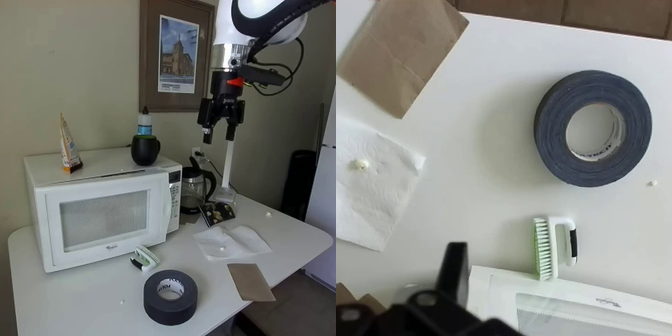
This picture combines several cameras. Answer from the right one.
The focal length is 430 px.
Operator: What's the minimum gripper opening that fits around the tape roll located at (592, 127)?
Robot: ~6.3 inches.
